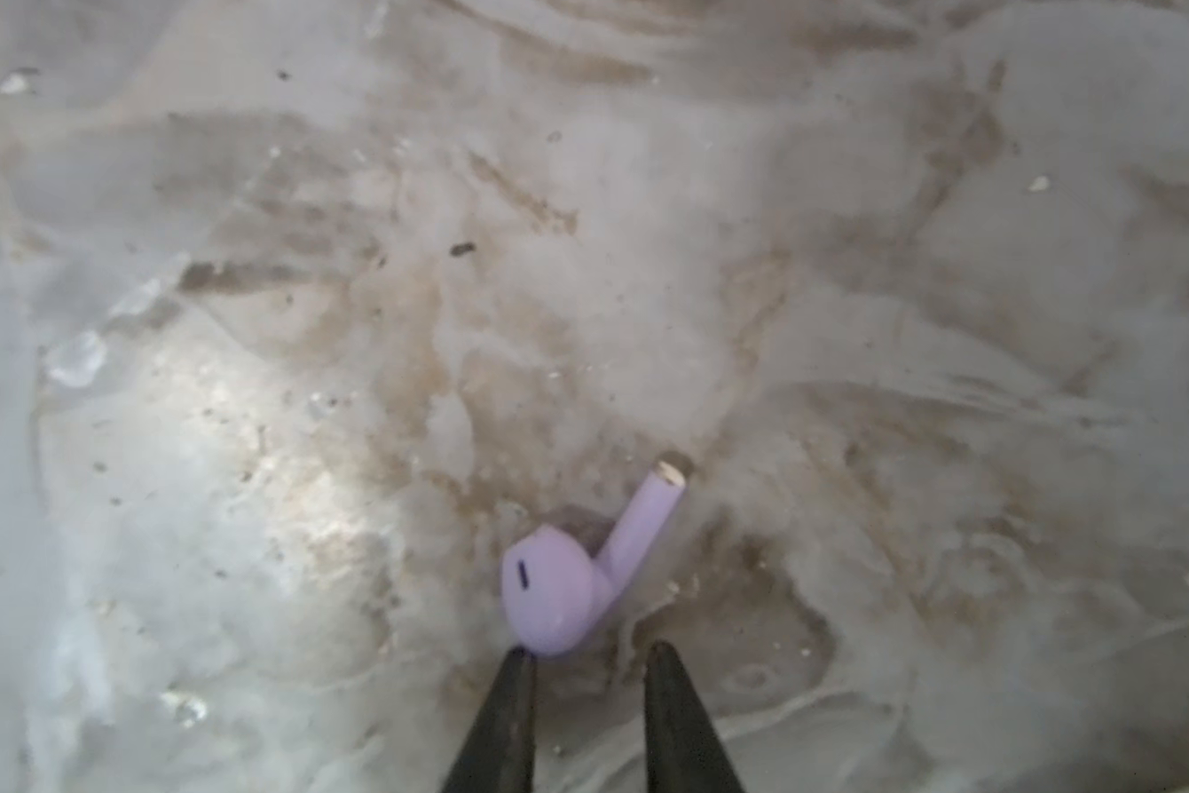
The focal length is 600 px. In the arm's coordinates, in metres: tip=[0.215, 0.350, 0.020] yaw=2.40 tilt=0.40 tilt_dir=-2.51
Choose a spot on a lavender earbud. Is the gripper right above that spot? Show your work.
Lavender earbud: pixel (561, 590)
Where the gripper would land: (583, 661)
Offset right in the picture ≈ -0.004 m
Offset up in the picture ≈ 0.015 m
Picture right, in the arm's axes = (cos(yaw), sin(yaw)) = (cos(2.40), sin(2.40)) = (-0.737, 0.675)
Picture up, in the arm's axes = (-sin(yaw), cos(yaw)) = (-0.675, -0.737)
Move = offset right × picture right + offset up × picture up = -0.004 × (-0.737, 0.675) + 0.015 × (-0.675, -0.737) = (-0.007, -0.014) m
Goal = tip + move = (0.215, 0.350) + (-0.007, -0.014) = (0.208, 0.336) m
Distance to move = √((-0.007)² + (-0.014)²) = 0.016 m
Lined up (within 0.02 m)? 0.016 < 0.02, so yes
